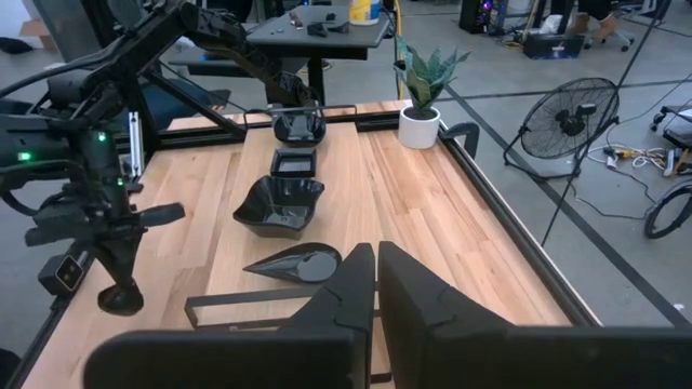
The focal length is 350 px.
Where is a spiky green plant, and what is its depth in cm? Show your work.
Location: (426, 76)
Endpoints: (416, 117), (430, 56)
Span in pixels = √((430 - 416)² + (117 - 56)²) = 63 px
Actual span ≈ 14.2 cm
Depth = focal length × actual span / span in pixels = 350 × 14.2 / 63 = 78.9 cm
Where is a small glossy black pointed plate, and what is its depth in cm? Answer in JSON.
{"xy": [306, 264], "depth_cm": 35.9}
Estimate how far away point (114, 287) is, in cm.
45.4
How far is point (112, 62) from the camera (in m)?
0.423
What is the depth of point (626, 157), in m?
2.350
